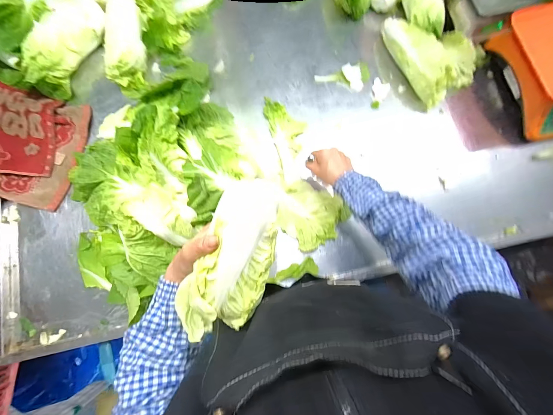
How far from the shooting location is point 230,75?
0.578 metres

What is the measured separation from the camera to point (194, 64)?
1.811 ft

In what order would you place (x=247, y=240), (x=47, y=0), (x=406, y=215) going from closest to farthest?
(x=247, y=240) → (x=406, y=215) → (x=47, y=0)

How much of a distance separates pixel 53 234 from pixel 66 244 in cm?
3.2

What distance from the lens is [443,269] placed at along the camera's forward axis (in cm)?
30.8

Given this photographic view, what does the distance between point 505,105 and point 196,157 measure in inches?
22.04

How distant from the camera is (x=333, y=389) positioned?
0.574 feet

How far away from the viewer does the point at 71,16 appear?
0.511 m

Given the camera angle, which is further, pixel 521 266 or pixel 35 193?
pixel 521 266

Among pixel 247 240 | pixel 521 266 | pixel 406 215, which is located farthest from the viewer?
pixel 521 266

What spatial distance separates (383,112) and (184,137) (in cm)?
42.1

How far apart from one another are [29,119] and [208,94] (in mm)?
352

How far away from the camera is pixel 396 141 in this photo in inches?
21.38

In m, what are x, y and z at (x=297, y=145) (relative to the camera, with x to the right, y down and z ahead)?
(0.046, -0.135, 0.552)

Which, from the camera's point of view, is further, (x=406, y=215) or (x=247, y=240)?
(x=406, y=215)

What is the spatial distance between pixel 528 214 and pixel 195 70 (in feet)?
2.210

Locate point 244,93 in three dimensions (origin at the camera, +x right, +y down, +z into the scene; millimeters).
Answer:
(-72, -257, 570)

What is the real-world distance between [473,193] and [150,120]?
588 mm

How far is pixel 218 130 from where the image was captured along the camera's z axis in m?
0.534

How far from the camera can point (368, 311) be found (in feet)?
0.778

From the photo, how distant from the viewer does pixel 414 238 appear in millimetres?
351

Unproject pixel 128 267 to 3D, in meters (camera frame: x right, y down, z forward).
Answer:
(-0.248, 0.102, 0.424)

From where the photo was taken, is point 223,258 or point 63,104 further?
point 63,104
